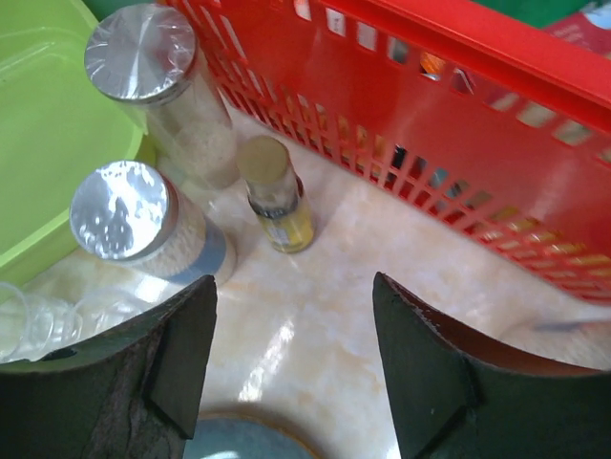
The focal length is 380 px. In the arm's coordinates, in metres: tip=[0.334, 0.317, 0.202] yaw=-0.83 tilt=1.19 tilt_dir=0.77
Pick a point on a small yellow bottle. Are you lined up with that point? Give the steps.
Small yellow bottle: pixel (275, 197)
Where the gripper would land if it went straight down: (311, 322)
Offset right in the image ≈ -0.017 m
Offset up in the image ≈ 0.059 m
Image right, in the arm's axes = (cos(yaw), sin(yaw)) = (cos(-0.83), sin(-0.83)) = (0.675, -0.738)
Image up, in the arm's axes = (-sin(yaw), cos(yaw)) = (0.738, 0.675)
Move = offset right * image right + offset up * image up = -0.017 * (0.675, -0.738) + 0.059 * (0.738, 0.675) = (0.032, 0.052) m
Goal = tip + move = (0.334, 0.317) + (0.032, 0.052) = (0.366, 0.369) m
Length of the move = sqrt(0.032^2 + 0.052^2) = 0.061 m
Lined up (within 0.02 m)? 0.061 >= 0.02, so no
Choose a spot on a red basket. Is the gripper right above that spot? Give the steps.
Red basket: pixel (535, 125)
Where the gripper would land if it went straight down: (311, 322)
Offset right in the image ≈ 0.096 m
Offset up in the image ≈ 0.059 m
Image right, in the arm's axes = (cos(yaw), sin(yaw)) = (cos(-0.83), sin(-0.83)) = (0.675, -0.738)
Image up, in the arm's axes = (-sin(yaw), cos(yaw)) = (0.738, 0.675)
Move = offset right * image right + offset up * image up = 0.096 * (0.675, -0.738) + 0.059 * (0.738, 0.675) = (0.108, -0.031) m
Goal = tip + move = (0.334, 0.317) + (0.108, -0.031) = (0.442, 0.286) m
Length of the move = sqrt(0.108^2 + (-0.031)^2) = 0.112 m
Lined up (within 0.02 m)? 0.112 >= 0.02, so no
